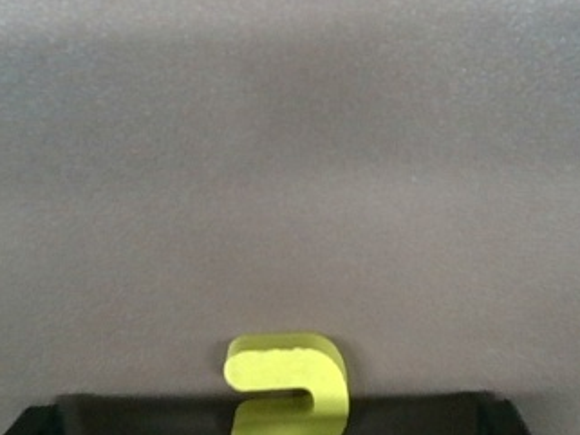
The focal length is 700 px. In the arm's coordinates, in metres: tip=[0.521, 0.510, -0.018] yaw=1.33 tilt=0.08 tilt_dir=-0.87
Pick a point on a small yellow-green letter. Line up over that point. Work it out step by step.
Small yellow-green letter: at (327, 396)
Spot straight below the gripper: (272, 412)
Offset right in the image: about 0.013 m
Offset up in the image: about 0.018 m
Image right, in the arm's axes = (cos(yaw), sin(yaw)) = (cos(1.33), sin(1.33)) = (0.238, 0.971)
Image up, in the arm's axes = (-sin(yaw), cos(yaw)) = (-0.971, 0.238)
Move = offset right * image right + offset up * image up = 0.013 * (0.238, 0.971) + 0.018 * (-0.971, 0.238) = (-0.014, 0.017) m
Target = tip + move = (0.521, 0.510) + (-0.014, 0.017) = (0.507, 0.527) m
Length of the move = sqrt((-0.014)^2 + 0.017^2) = 0.022 m
Lined up to begin with (within 0.02 m)? 0.022 >= 0.02, so no
